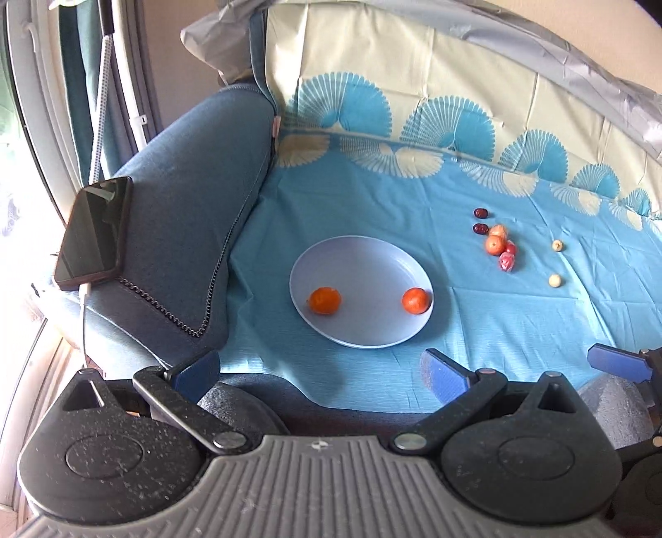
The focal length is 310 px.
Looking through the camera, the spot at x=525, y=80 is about 56 centimetres away.
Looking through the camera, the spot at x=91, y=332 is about 24 centimetres away.
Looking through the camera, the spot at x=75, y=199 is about 27 centimetres away.
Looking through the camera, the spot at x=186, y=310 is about 30 centimetres away.
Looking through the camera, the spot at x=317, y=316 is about 39 centimetres away.
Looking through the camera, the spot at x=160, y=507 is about 4 centimetres away.
